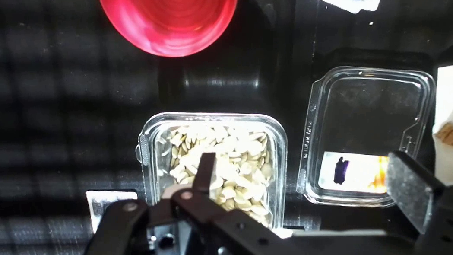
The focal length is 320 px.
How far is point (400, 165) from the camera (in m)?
0.148
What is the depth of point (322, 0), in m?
0.319
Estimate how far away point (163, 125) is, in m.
0.323
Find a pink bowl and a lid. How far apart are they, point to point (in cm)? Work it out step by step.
Pink bowl: pixel (173, 10), depth ≈ 32.3 cm
Lid: pixel (369, 109), depth ≈ 36.0 cm
Offset across the image ≈ 23.7 cm
Depth offset = 36.0 - 32.3 = 3.7 cm
Total distance = √(offset across the image² + depth offset²) = √(23.7² + 3.7²) = 24.0 cm
